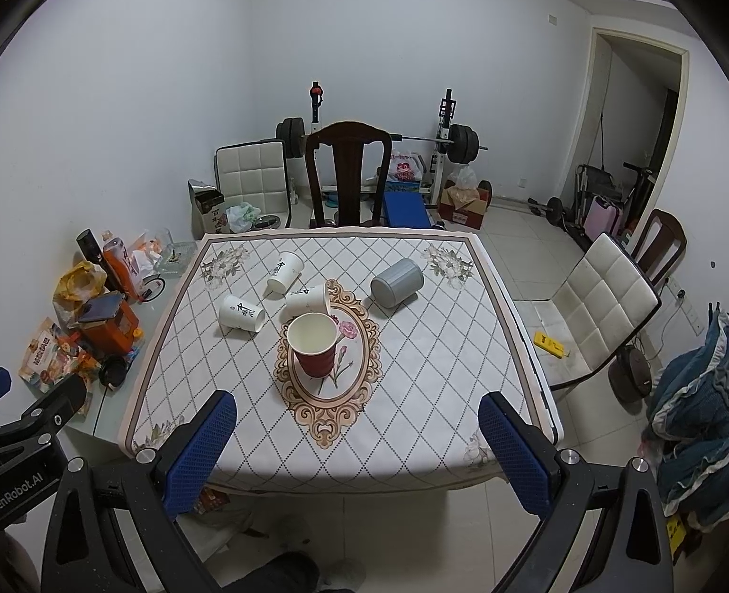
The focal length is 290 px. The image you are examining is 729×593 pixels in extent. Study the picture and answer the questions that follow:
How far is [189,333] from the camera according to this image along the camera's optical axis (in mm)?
597

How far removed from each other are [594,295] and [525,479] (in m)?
1.185

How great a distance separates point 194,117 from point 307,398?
1.397 metres

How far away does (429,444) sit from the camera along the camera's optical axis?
455 mm

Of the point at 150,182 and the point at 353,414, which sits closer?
the point at 353,414

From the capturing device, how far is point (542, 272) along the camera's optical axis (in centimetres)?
196.6

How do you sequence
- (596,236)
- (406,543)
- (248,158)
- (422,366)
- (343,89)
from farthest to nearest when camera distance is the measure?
(596,236)
(343,89)
(248,158)
(406,543)
(422,366)

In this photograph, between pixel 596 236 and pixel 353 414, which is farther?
pixel 596 236

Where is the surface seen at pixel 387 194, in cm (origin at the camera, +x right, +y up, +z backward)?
(16.9, 73.8, -203.1)

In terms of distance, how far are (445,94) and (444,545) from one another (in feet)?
9.461

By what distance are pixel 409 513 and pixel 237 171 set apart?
71.46 inches

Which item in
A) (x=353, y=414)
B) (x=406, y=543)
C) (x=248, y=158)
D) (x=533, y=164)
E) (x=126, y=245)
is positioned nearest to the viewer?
(x=353, y=414)

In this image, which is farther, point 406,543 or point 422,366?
point 406,543

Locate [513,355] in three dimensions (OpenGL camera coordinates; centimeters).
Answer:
(33.6, -12.8, -58.9)

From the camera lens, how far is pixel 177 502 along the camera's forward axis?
59mm

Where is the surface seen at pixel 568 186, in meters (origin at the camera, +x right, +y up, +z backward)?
(2.214, 1.222, -2.445)

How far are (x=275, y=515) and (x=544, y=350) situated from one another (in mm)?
1198

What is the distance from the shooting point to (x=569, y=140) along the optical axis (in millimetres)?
2127

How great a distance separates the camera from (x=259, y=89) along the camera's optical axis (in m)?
1.795

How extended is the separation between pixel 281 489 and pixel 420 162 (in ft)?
7.970

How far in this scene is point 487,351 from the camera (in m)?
0.597

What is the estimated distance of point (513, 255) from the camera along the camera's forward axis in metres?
2.084

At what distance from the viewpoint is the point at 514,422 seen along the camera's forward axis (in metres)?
0.087
